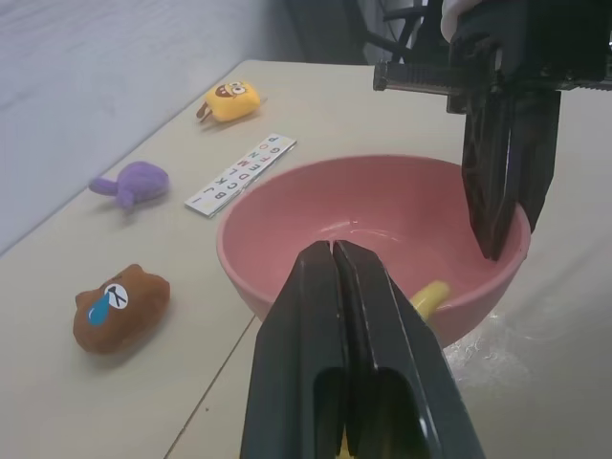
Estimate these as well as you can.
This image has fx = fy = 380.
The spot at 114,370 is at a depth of 365 mm.
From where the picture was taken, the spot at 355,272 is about 74 mm away.
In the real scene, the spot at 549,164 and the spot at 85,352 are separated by 428 mm, point to point.
